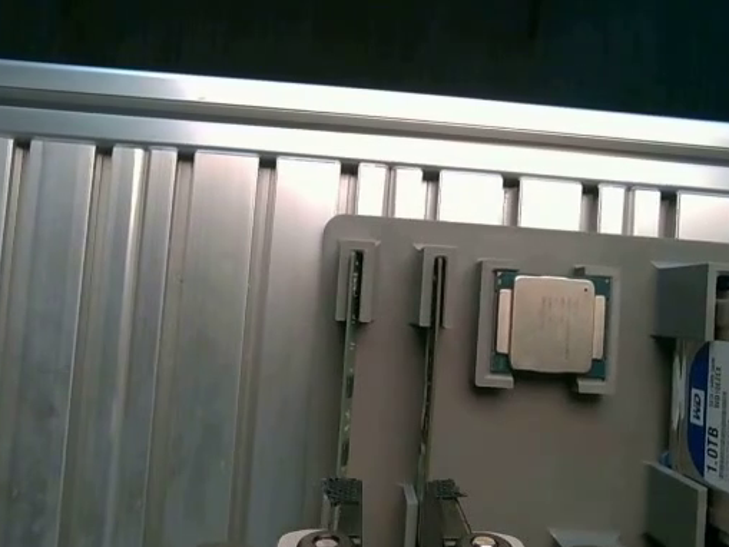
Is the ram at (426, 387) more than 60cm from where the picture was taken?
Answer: no
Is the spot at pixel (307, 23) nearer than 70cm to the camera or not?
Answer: no
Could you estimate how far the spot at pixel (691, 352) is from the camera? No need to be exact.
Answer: 25cm
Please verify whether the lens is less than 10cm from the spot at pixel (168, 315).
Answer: no
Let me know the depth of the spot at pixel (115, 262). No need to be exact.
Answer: 27cm
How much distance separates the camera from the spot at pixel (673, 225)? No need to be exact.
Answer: 28cm
